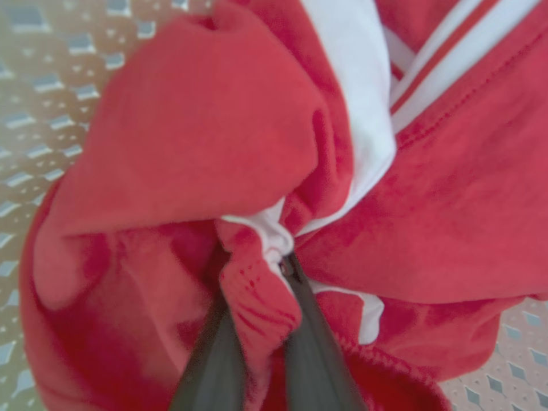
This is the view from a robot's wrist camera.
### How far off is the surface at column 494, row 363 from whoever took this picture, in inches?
5.3 in

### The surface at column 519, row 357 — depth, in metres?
0.131 m

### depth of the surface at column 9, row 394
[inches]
3.3 in

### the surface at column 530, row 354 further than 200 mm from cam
No

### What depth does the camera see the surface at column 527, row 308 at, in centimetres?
14.2 cm

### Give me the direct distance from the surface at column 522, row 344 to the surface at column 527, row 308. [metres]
0.019 m

